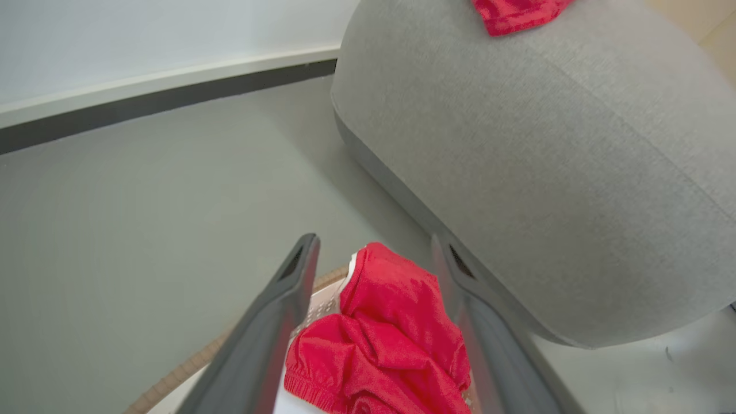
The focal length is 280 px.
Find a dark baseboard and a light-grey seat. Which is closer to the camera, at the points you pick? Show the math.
Dark baseboard: pixel (254, 82), depth ≈ 56.1 cm
Light-grey seat: pixel (543, 135), depth ≈ 27.2 cm
Comparison: 27.2 < 56.1
Answer: light-grey seat
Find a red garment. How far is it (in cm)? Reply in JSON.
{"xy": [376, 360], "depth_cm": 25.6}
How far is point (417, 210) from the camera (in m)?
0.438
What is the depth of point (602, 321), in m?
0.311
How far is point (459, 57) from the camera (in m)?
0.293
